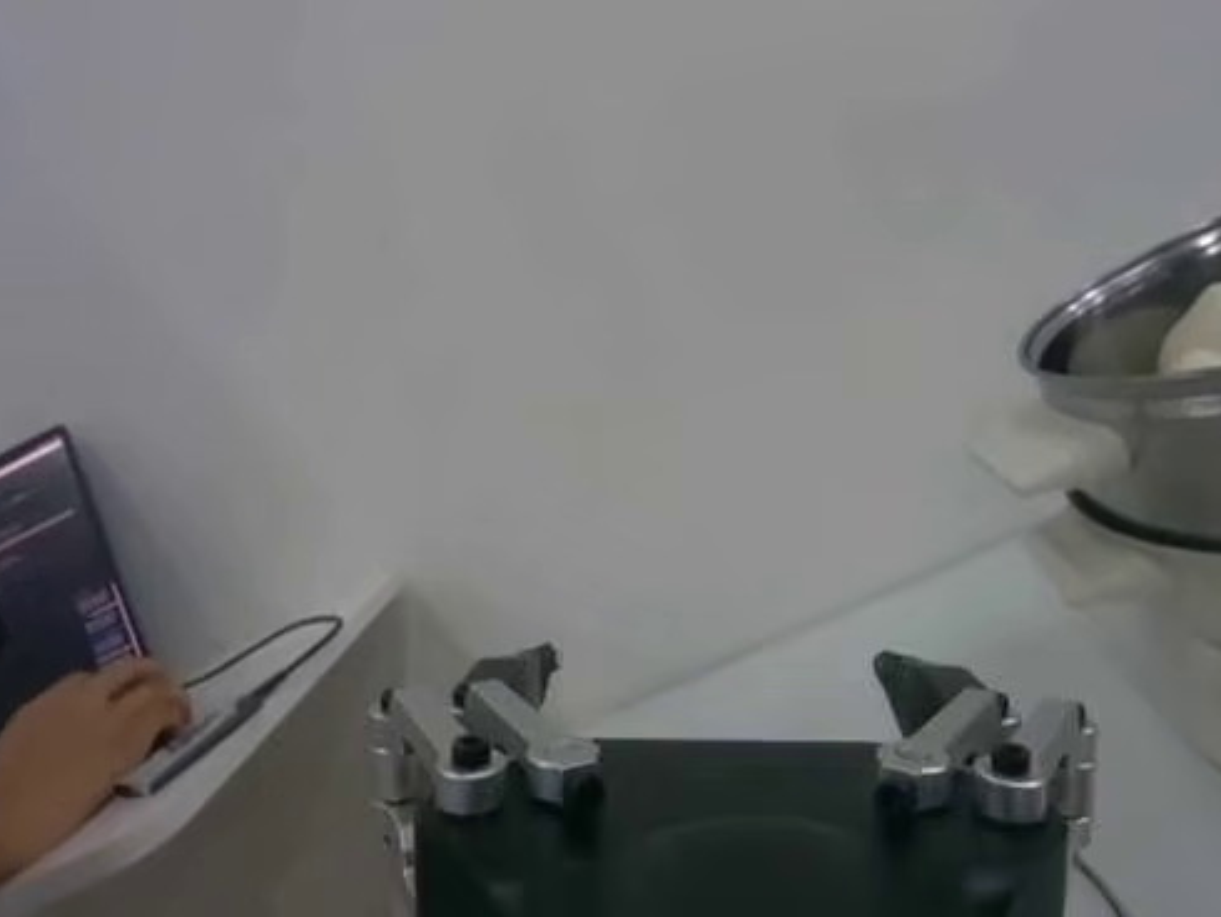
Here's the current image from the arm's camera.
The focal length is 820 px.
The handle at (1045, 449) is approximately 6.4 cm in width.
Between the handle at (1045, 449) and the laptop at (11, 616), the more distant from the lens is the laptop.
